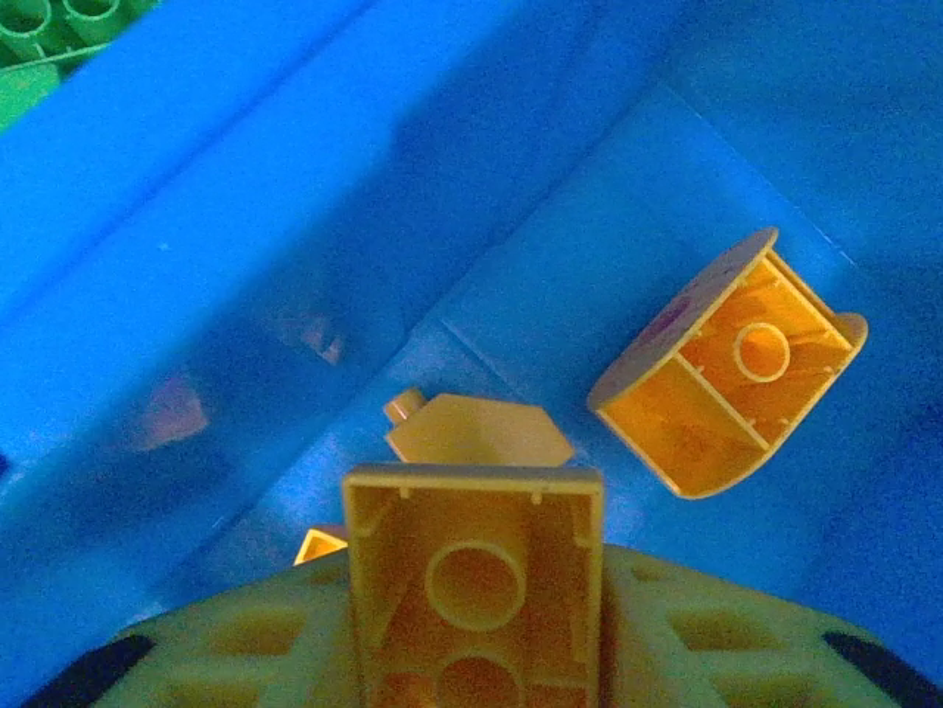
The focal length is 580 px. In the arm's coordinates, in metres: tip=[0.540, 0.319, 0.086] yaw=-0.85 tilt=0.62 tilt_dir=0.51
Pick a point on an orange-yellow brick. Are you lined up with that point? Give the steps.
Orange-yellow brick: at (475, 575)
Going straight down, the gripper lands at: (482, 574)
Offset right in the image ≈ -0.003 m
Offset up in the image ≈ 0.003 m
Image right, in the arm's axes = (cos(yaw), sin(yaw)) = (cos(-0.85), sin(-0.85)) = (0.660, -0.751)
Image up, in the arm's axes = (-sin(yaw), cos(yaw)) = (0.751, 0.660)
Move = offset right * image right + offset up * image up = -0.003 * (0.660, -0.751) + 0.003 * (0.751, 0.660) = (0.000, 0.004) m
Goal = tip + move = (0.540, 0.319) + (0.000, 0.004) = (0.540, 0.323) m
Distance to move = sqrt(0.000^2 + 0.004^2) = 0.004 m
Lined up (within 0.02 m)? 0.004 < 0.02, so yes
